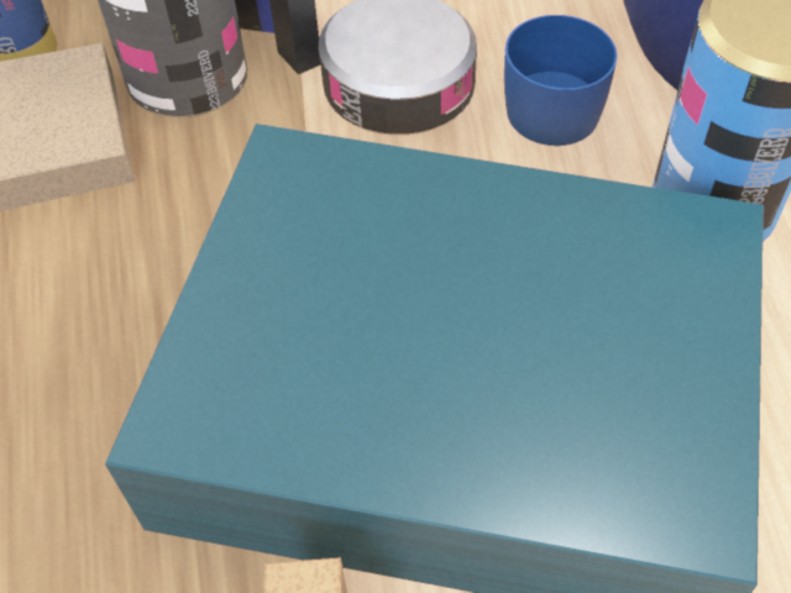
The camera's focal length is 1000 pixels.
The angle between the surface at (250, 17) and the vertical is 0°.
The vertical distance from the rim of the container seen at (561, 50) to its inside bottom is 37 mm.
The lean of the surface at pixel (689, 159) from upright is 0°.
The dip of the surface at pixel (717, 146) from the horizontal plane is 90°.
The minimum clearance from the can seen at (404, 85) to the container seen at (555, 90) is 16 mm.
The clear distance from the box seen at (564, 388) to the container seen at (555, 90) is 71 mm.
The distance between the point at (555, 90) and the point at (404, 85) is 77 mm.
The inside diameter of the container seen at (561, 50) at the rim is 56 mm.
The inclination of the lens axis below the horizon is 54°.
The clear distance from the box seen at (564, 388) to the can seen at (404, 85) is 60 mm.
